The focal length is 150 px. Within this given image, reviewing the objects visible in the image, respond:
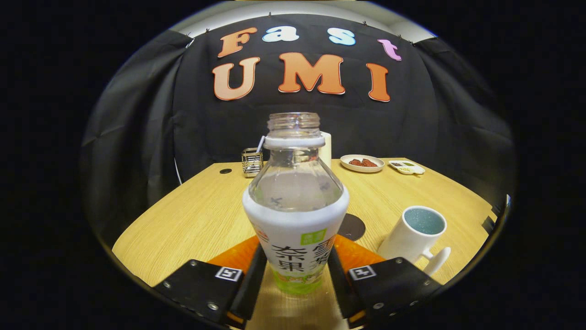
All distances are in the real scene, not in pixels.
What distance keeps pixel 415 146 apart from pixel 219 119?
48.19 inches

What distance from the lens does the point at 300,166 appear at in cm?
7.8

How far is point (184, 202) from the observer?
33.0cm

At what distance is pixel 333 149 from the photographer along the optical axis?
0.756 metres

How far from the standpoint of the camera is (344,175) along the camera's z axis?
1.610 ft

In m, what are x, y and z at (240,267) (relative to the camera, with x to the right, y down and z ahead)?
(-0.039, 0.077, 0.078)

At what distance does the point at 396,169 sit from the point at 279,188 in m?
0.623

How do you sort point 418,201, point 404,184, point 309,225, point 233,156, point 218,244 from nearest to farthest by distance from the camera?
point 309,225 → point 218,244 → point 418,201 → point 404,184 → point 233,156

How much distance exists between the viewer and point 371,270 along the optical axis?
62 millimetres

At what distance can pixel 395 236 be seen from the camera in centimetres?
13.7

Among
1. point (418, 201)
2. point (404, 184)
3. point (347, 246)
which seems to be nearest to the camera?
point (347, 246)

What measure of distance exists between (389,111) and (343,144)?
0.395m

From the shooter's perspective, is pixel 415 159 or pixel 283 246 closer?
pixel 283 246

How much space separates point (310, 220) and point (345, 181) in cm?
41.2

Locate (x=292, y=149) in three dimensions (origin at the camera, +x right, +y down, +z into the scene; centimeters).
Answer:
(-0.2, -1.2, 7.4)

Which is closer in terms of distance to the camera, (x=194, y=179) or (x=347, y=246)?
(x=347, y=246)

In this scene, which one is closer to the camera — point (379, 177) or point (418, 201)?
point (418, 201)

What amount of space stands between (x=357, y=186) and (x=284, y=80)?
0.645 meters

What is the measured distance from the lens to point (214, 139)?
0.701 meters

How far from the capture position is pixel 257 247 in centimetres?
11.0

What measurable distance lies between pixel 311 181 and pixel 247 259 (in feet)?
0.277

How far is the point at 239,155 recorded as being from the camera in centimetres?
74.0

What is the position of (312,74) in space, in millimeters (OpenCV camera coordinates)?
(82, -563, 611)
